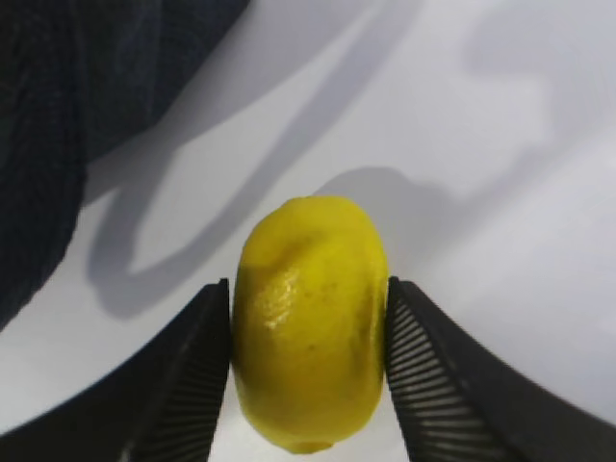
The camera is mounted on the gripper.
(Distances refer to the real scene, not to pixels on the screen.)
Straight-line distance, the point at (124,421) to the point at (496,378): 5.6 cm.
Straight-line distance, the point at (25,359) to the point at (166,404): 13.1 cm.
Straight-line distance, the point at (338,136) to the point at (271,281): 8.8 cm.
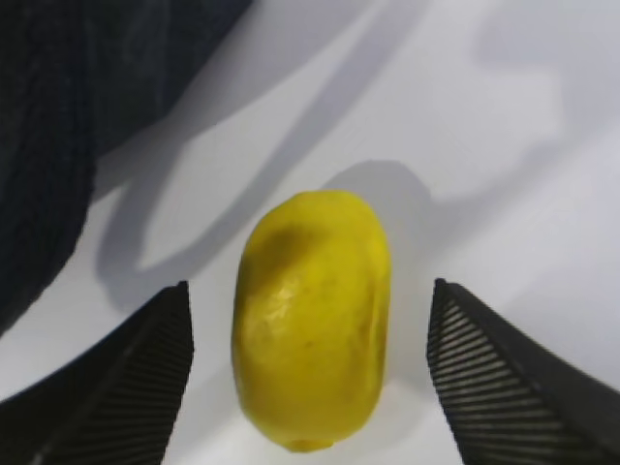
Straight-line distance, the point at (432,199) to the point at (321,196): 5.3 cm.
Straight-line distance, the point at (218,416) to the point at (128,146): 11.1 cm.
Straight-line distance, the point at (442,439) to the point at (268,312): 7.3 cm.
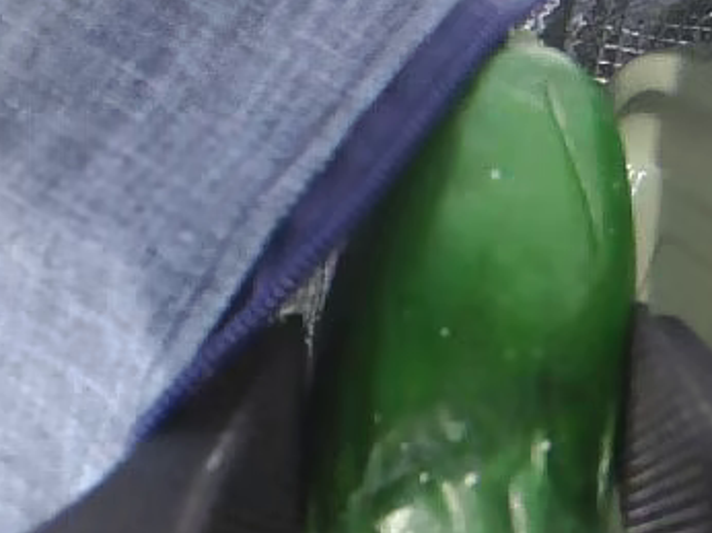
Straight-line distance, the point at (645,348) to the point at (542,429): 1.4 cm.
Straight-line distance, the point at (597,194) to the point at (276,451): 4.1 cm.
Straight-line distance, the point at (581,264) to the point at (254,429): 3.5 cm.
